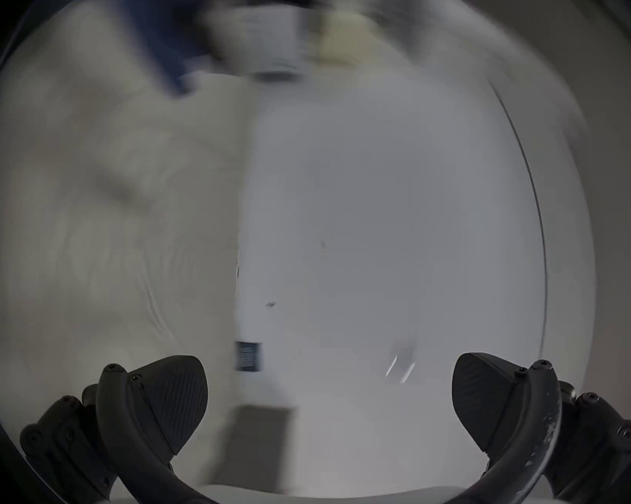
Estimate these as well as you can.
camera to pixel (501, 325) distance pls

Its depth is about 127.3 cm.

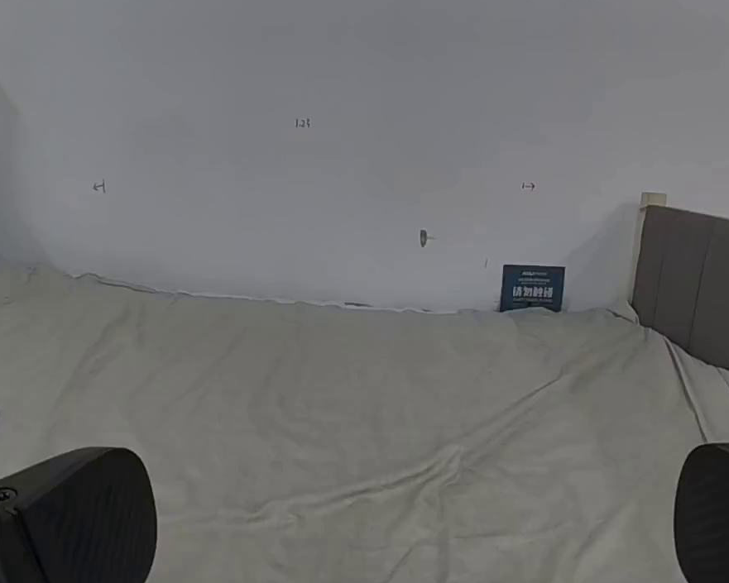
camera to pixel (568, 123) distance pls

Its depth is about 110.8 cm.

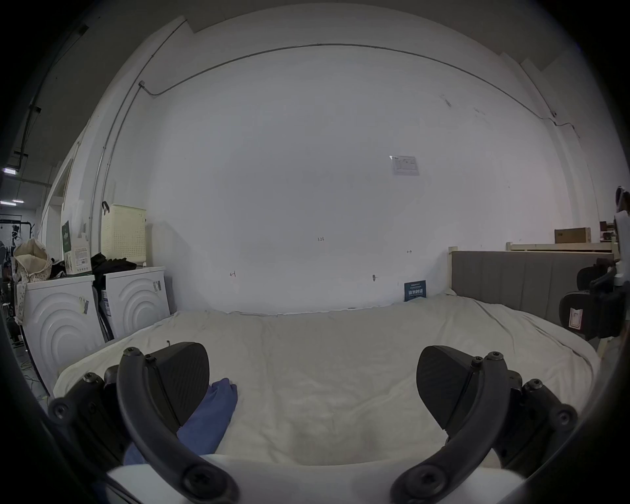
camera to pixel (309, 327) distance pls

Its depth is about 87.1 cm.

